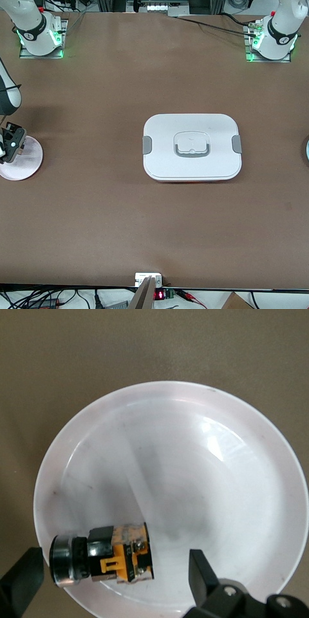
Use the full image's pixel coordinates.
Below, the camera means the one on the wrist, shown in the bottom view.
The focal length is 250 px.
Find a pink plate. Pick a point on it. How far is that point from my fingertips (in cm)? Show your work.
Where the fingertips would meet: at (118, 555), depth ~ 16.4 cm
Pink plate: at (217, 476), depth ~ 17.6 cm
Ahead = object depth - fingertip depth = 17.6 - 16.4 = 1.2 cm
Right of the fingertips ~ 6.9 cm
Down from the fingertips ~ -5.1 cm
Straight-line distance = sqrt(ahead**2 + right**2 + down**2) = sqrt(1.2**2 + 6.9**2 + (-5.1)**2) = 8.7 cm
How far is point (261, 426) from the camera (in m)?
0.154
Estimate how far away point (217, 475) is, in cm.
17.5
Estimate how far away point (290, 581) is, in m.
0.187
